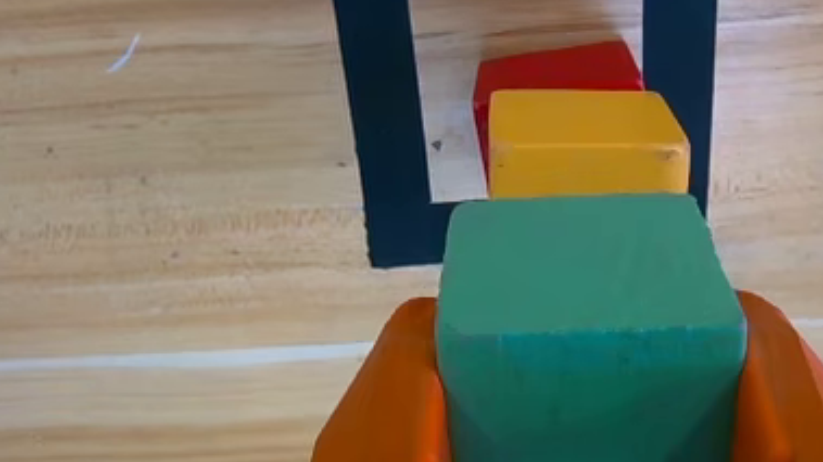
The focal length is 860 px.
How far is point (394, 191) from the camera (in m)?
0.25
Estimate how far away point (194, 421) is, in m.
0.29
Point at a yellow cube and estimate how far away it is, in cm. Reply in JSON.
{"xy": [561, 142], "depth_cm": 16.1}
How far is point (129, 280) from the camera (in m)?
0.26
